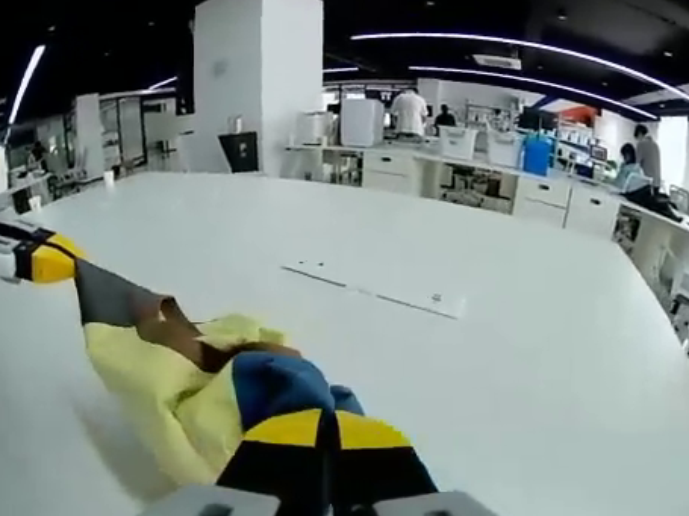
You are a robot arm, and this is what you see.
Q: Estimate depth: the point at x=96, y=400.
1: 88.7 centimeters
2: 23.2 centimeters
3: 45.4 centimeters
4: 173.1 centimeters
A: 2: 23.2 centimeters
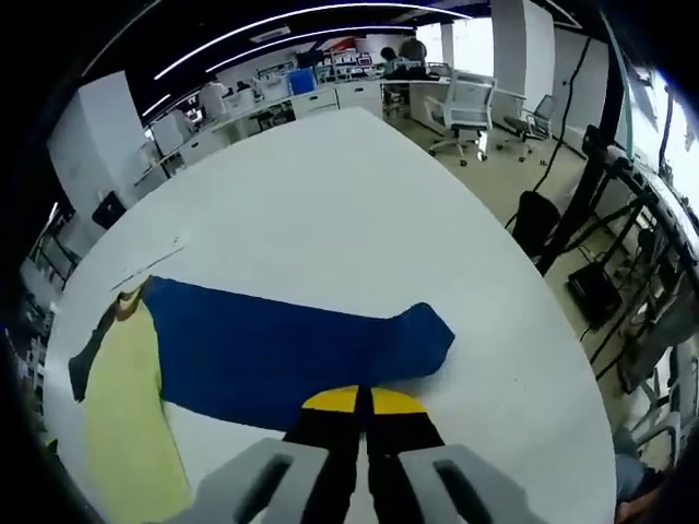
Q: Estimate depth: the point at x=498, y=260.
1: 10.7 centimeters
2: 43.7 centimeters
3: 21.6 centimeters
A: 3: 21.6 centimeters
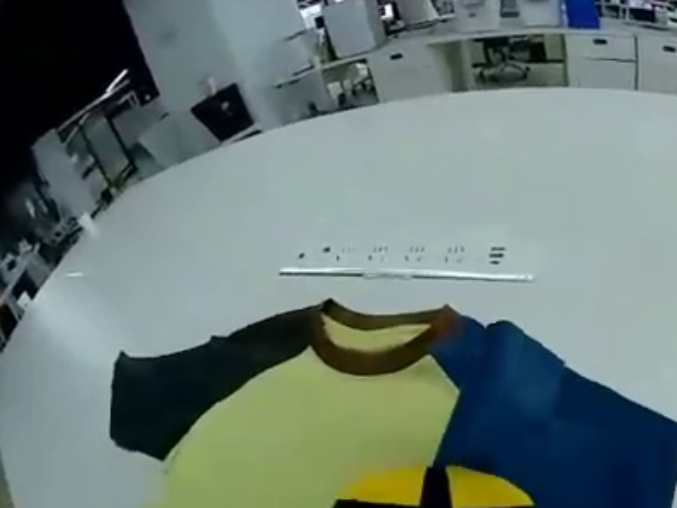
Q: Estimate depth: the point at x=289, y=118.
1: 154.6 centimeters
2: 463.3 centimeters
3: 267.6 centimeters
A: 3: 267.6 centimeters
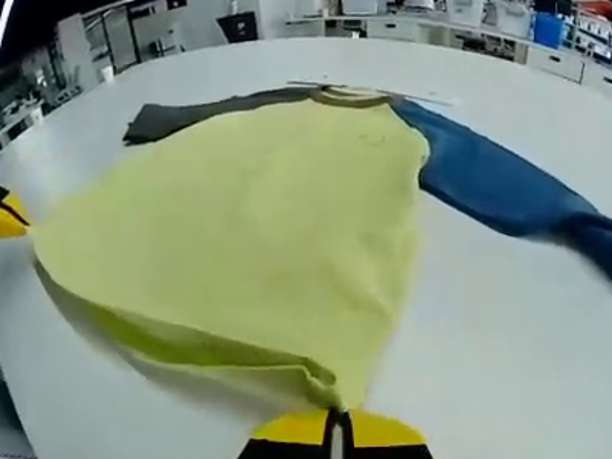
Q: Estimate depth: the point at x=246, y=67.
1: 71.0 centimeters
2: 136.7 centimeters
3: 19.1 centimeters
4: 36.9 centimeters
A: 1: 71.0 centimeters
